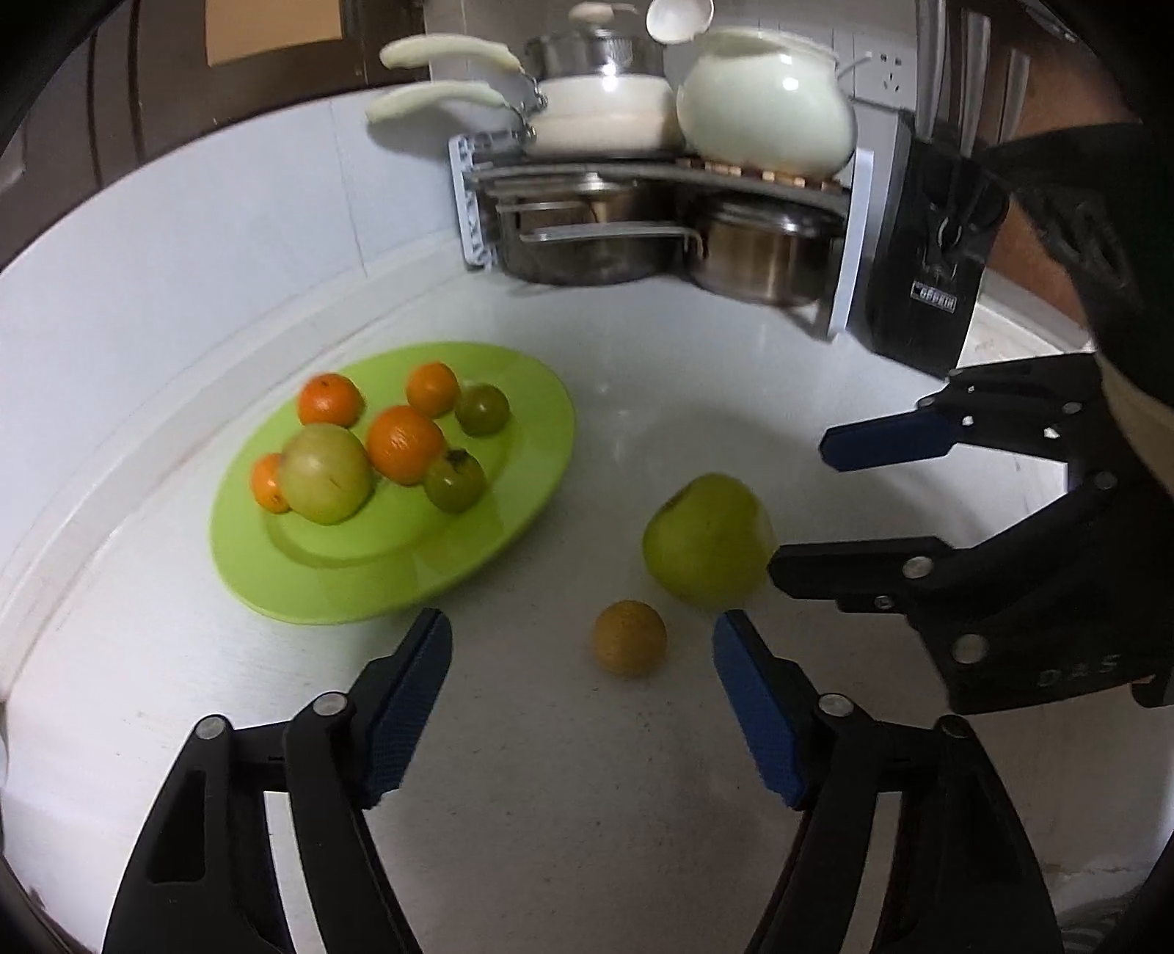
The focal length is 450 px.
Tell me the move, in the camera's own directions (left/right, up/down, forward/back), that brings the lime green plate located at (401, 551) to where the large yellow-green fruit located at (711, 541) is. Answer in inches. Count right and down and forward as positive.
(+4.9, -0.4, -1.7)
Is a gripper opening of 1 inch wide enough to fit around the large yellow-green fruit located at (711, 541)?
no
